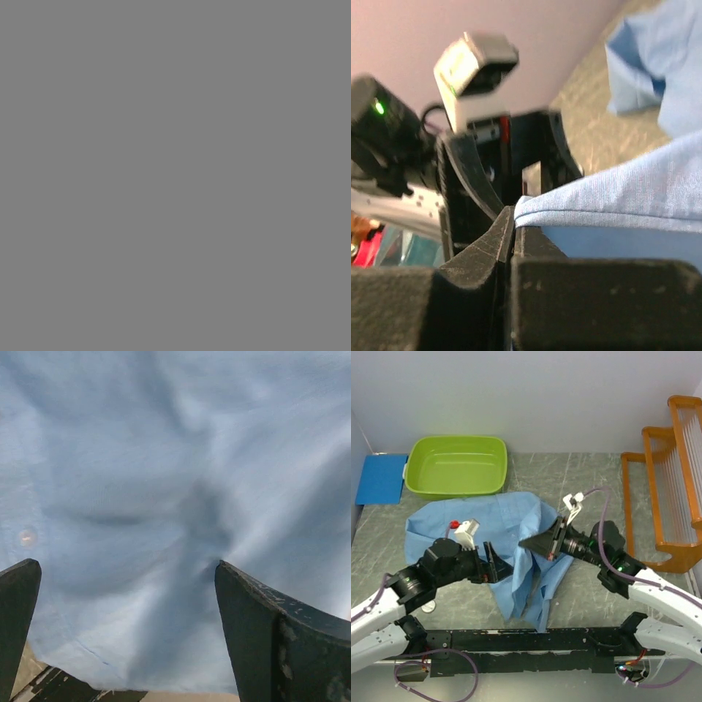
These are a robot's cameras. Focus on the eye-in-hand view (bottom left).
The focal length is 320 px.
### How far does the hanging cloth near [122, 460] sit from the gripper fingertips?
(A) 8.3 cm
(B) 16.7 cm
(A) 8.3 cm

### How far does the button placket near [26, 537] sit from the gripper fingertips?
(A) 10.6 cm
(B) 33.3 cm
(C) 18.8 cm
(A) 10.6 cm

